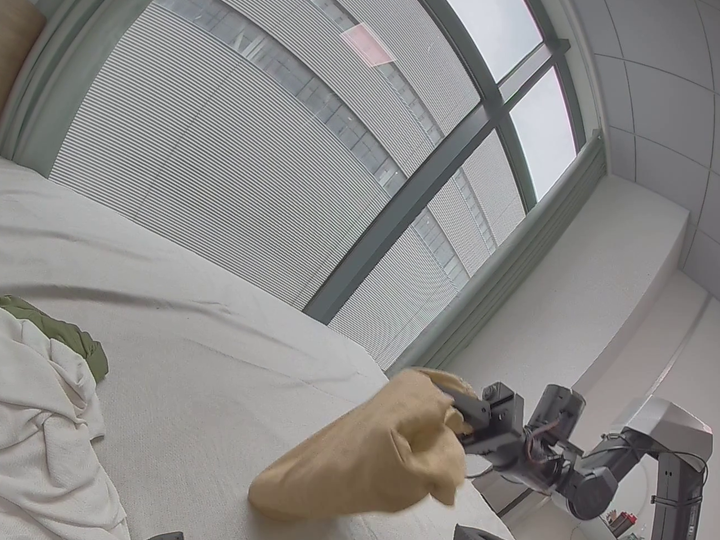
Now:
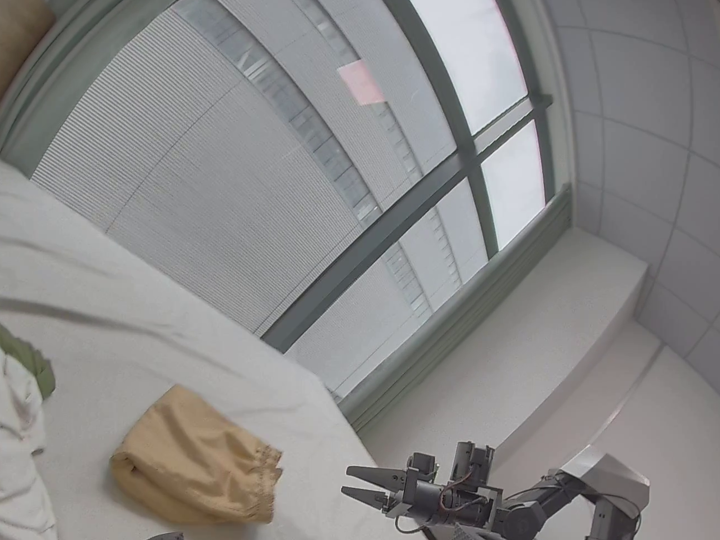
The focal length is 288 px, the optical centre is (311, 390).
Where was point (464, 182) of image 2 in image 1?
[492, 134]
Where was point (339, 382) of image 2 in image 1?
[380, 352]
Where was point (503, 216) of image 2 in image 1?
[537, 166]
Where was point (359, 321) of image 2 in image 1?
[399, 287]
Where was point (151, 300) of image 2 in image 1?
[191, 280]
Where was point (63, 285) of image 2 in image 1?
[101, 270]
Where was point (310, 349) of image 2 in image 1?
[351, 321]
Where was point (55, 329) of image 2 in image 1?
[100, 313]
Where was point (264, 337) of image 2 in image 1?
[305, 311]
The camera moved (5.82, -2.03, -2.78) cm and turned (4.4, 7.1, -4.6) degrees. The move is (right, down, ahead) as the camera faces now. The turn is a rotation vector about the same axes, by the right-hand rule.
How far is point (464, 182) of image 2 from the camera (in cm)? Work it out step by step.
Same point in image 1: (492, 134)
Lens distortion: too large to triangulate
Estimated depth ≈ 135.8 cm
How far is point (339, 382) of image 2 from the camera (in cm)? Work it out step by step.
Same point in image 1: (380, 352)
Lens distortion: small
Corrected for the turn = (380, 352) rotated by (-4.4, -7.1, 4.6) degrees = (345, 379)
Parallax in x = 345 - 339 = 6 px, too small to triangulate
Estimated depth ≈ 195.7 cm
